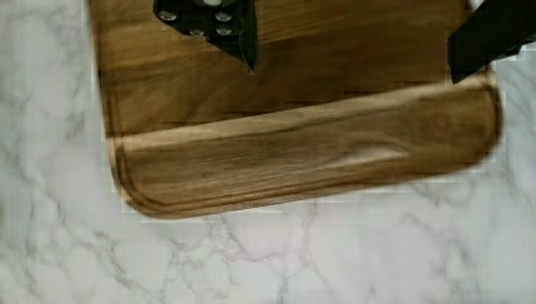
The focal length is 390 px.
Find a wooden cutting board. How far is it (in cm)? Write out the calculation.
Position in the image: (304, 157)
Edges: (103, 109), (501, 109)
Apparent size = 501 - 103 = 398 px
True size ~ 39.7 cm
Depth = focal length * true size / apparent size = 390 * 39.7 / 398 = 38.9 cm
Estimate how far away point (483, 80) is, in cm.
39.0
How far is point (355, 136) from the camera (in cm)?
38.2
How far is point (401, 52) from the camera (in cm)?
39.2
